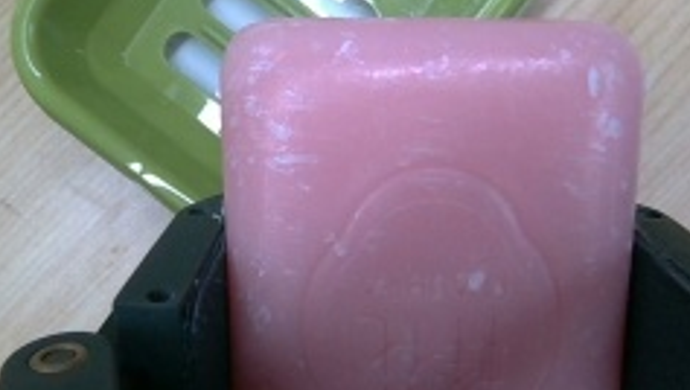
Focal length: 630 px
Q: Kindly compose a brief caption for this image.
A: A gripper holds a pink bar of soap above a green soap dish.
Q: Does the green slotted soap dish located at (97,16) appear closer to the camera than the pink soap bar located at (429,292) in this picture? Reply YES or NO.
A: NO
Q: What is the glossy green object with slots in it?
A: It is a soap dish.
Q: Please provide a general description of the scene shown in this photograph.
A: A pink bar of soap with an embossed emblem is held between the dark jaws of a gripper. Behind it, a green slotted dish rests on a light surface with a wood-grain appearance.
